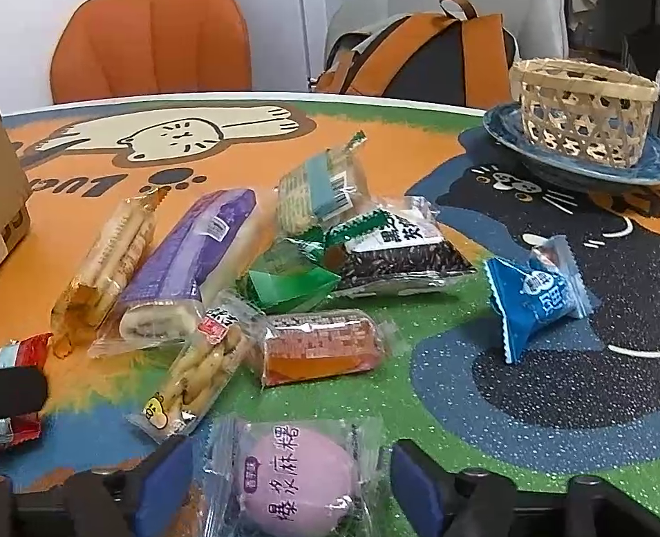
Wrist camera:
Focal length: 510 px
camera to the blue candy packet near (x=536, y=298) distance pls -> roughly 21.0 cm
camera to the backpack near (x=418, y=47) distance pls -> roughly 77.8 cm
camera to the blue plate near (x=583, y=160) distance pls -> roughly 33.1 cm
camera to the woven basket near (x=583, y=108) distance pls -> roughly 30.8 cm
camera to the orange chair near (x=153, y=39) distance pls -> roughly 108.1 cm
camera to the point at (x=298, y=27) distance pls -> roughly 110.4 cm
